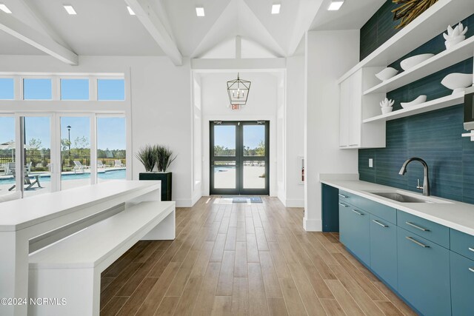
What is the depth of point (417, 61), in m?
2.26
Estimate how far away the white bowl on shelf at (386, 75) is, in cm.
273.6
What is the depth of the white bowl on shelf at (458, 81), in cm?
184.0
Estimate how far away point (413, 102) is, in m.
2.28
